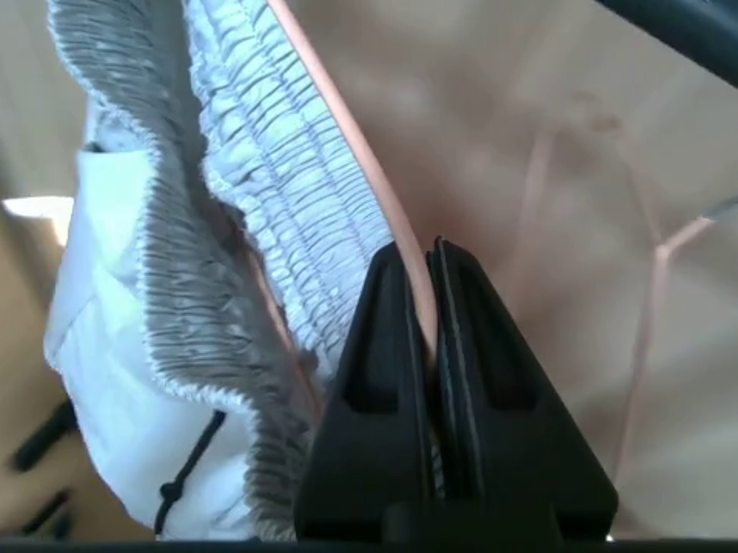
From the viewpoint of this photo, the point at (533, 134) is 441 mm away.
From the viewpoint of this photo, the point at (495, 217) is 538 mm away.
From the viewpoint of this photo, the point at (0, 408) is 948 mm away.
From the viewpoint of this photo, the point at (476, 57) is 405 mm away.
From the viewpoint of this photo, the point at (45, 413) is 963 mm away.
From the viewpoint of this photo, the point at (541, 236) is 535 mm away.
